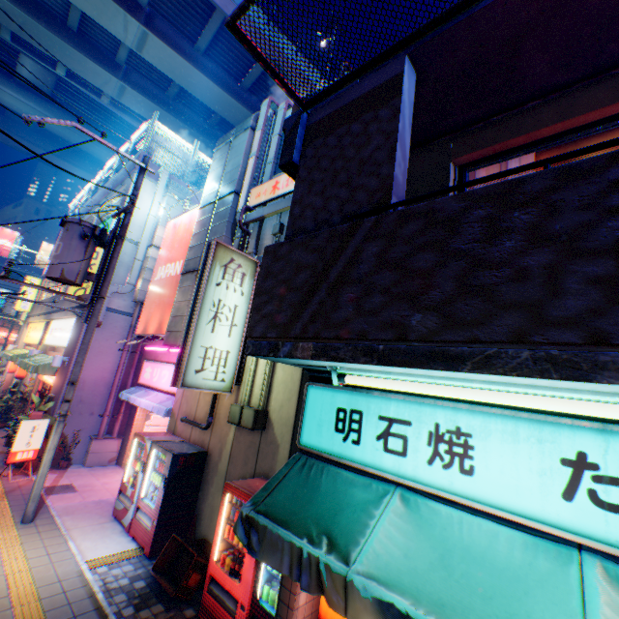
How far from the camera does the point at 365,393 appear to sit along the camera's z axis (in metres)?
3.30

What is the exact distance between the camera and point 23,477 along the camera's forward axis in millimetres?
9469

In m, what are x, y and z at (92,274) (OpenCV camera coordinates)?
(-5.80, -0.94, 8.27)

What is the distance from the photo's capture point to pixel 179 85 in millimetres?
23328

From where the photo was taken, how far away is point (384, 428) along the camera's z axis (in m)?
3.05

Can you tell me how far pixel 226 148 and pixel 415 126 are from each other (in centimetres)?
919

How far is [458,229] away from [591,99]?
2452 mm

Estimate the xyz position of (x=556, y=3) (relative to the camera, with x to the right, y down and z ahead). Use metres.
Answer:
(2.03, -2.51, 2.54)

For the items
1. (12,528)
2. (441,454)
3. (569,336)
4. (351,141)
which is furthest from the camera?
(12,528)

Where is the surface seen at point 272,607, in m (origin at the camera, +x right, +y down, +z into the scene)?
(-0.54, 4.33, 4.50)

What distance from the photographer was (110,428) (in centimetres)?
1213

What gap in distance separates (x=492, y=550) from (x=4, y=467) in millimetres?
13979

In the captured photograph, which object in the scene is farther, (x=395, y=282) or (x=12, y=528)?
(x=12, y=528)

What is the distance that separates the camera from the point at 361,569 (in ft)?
7.31

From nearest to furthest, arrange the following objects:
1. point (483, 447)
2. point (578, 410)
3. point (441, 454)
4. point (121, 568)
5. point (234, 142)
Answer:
point (578, 410) < point (483, 447) < point (441, 454) < point (121, 568) < point (234, 142)

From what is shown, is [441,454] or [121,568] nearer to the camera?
[441,454]

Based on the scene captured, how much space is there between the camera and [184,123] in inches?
1000

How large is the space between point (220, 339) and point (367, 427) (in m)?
4.78

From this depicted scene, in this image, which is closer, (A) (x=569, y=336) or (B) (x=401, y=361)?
(A) (x=569, y=336)

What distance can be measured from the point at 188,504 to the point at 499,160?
8.82 meters

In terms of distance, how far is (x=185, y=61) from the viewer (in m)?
20.1

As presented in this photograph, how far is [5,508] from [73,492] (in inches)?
62.8

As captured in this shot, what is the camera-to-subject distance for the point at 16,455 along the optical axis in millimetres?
9289
